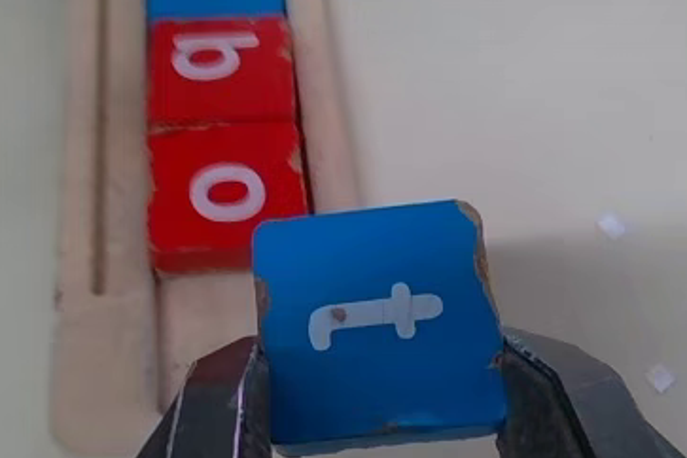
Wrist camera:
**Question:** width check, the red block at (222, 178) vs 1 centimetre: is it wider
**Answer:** yes

